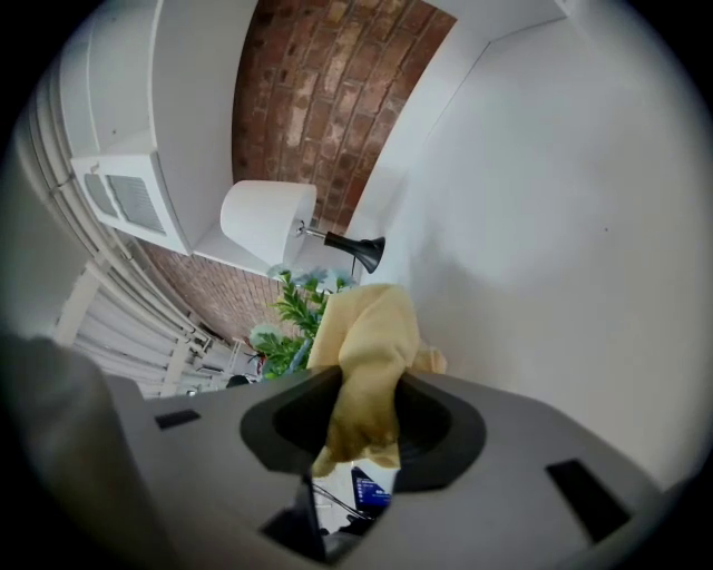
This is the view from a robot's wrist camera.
[request] Say the depth of the surface at (304, 263). Reply in plain English.
[reply] The depth is 47.6 cm.
[request] I want to know how far the surface at (207, 229) is from the camera. Reply in plain English.
[reply] Estimated at 39.7 cm.
[request] What distance is the surface at (281, 400) from the camera at? Reply in plain English.
[reply] 6.0 cm, roughly.
[request] Depth estimate for the surface at (431, 377), please. Reply in plain English.
[reply] I'd estimate 8.2 cm.
[request] Measured from the camera, is the surface at (399, 265) farther than the yellow cloth at (367, 345)?
[reply] Yes
[request] In terms of depth, which comes first from the camera: the surface at (254, 266) or the surface at (390, 432)? Reply in plain English.
[reply] The surface at (390, 432) sits closer.
[request] Estimate the real-world distance between the surface at (281, 400) and the yellow cloth at (367, 345). Reply in plain English.
[reply] roughly 5.4 cm
